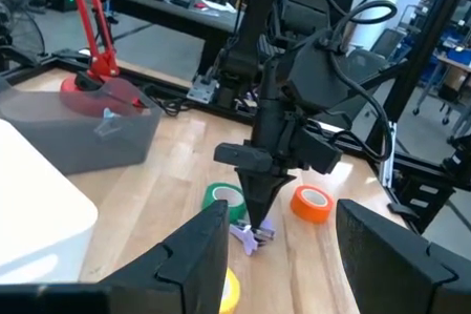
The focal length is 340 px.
[request] From the wrist camera, does the green tape roll show up left or right of the gripper? Use a full sentence.
[reply] To line up with the green tape roll, the gripper must shift left.
[request] How far must the end effector move forward until its tips are level with the green tape roll (centimetres)? No need to be exact. Use a full sentence.
[reply] The forward offset of the green tape roll from the gripper's fingertips along the tool axis is 32 centimeters.
